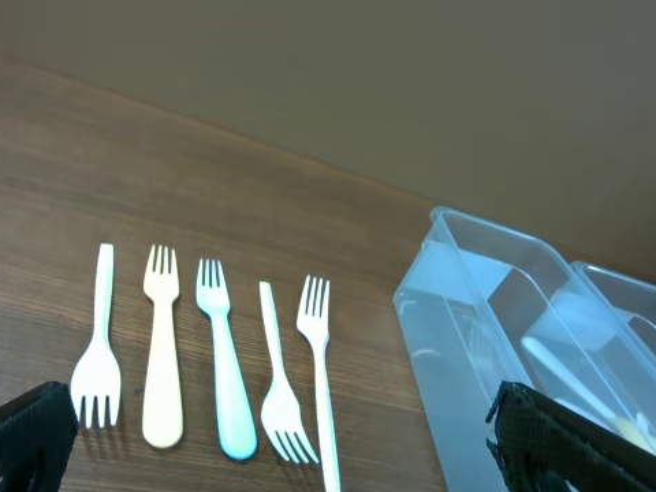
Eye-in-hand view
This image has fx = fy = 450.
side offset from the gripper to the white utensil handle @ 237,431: left 3 centimeters
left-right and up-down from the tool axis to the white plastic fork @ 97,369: left 11 centimeters, down 11 centimeters
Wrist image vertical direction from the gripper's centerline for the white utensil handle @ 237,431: down
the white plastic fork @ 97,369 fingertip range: 20 centimeters
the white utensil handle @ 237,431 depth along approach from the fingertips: 12 centimeters
